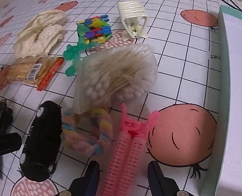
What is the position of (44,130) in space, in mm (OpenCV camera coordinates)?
(-68, 27, 126)

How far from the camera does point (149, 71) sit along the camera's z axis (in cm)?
14.6

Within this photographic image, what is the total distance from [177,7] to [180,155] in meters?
0.263

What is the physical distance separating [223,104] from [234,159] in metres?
0.053

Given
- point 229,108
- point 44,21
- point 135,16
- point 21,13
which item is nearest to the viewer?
point 229,108

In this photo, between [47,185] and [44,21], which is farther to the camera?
[44,21]

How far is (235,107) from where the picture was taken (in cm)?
13.5

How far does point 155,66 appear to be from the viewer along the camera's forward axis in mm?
151

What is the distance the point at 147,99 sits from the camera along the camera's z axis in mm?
157

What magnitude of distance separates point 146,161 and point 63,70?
15.2cm

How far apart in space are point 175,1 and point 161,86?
0.225 metres

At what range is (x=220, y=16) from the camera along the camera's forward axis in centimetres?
19.4

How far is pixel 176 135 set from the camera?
13.4 cm

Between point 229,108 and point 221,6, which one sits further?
point 221,6

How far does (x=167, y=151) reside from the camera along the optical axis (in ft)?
0.418

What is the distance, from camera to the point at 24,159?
106mm

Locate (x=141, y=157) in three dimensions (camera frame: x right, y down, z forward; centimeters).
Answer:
(1.5, 4.4, 11.0)

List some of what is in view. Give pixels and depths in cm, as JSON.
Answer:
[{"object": "counter", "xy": [183, 76], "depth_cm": 16.6}, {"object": "pink hair roller", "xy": [117, 171], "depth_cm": 10.3}]
